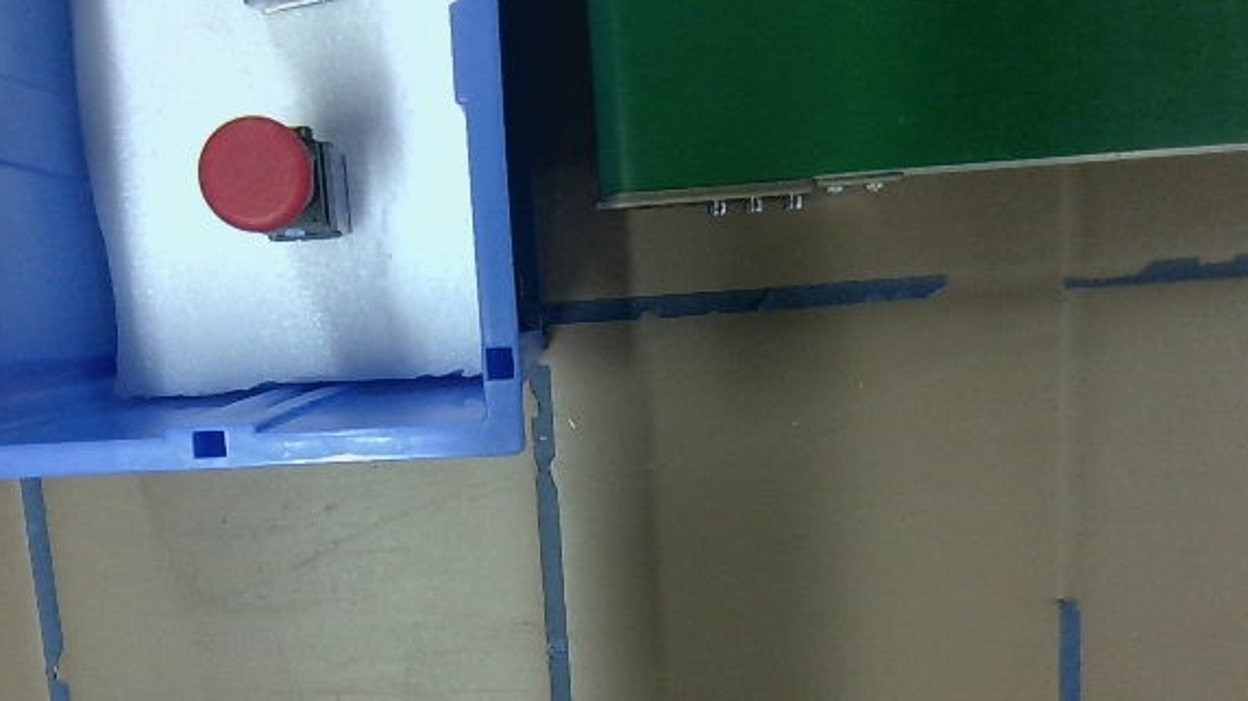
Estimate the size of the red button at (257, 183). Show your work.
True size ≈ 3.9 cm
Edges: (257, 118), (257, 231)
Size in pixels = 231 − 118 = 113 px
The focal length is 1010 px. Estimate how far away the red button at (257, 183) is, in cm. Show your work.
Distance from the camera = focal length × true size / size in pixels = 1010 × 3.9 / 113 = 34.9 cm
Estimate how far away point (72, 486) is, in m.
0.463
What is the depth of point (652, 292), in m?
0.446
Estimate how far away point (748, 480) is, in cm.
45.8
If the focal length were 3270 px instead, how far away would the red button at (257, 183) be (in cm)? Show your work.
Distance from the camera = focal length × true size / size in pixels = 3270 × 3.9 / 113 = 112.9 cm
